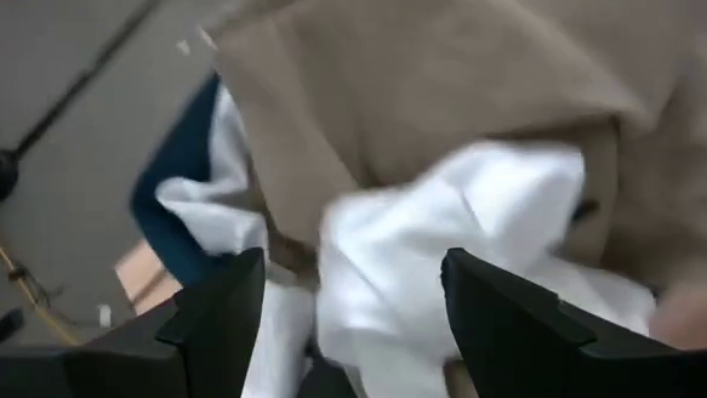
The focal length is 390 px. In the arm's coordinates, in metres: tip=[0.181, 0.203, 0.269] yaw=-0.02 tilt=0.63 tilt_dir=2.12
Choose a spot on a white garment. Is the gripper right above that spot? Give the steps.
White garment: pixel (490, 204)
Going straight down, the gripper lands at: (400, 268)
Gap right in the image ≈ 0.038 m
Gap up in the image ≈ 0.025 m
Image right, in the arm's axes = (cos(yaw), sin(yaw)) = (cos(-0.02), sin(-0.02)) = (1.000, -0.020)
Image up, in the arm's axes = (-sin(yaw), cos(yaw)) = (0.020, 1.000)
Move = gap right · image right + gap up · image up = 0.038 · (1.000, -0.020) + 0.025 · (0.020, 1.000) = (0.038, 0.024) m
New position = tip + move = (0.181, 0.203) + (0.038, 0.024) = (0.219, 0.227) m
Distance to move = √(0.038² + 0.024²) = 0.045 m
Lined up (within 0.02 m)? 0.045 ≥ 0.02, so no
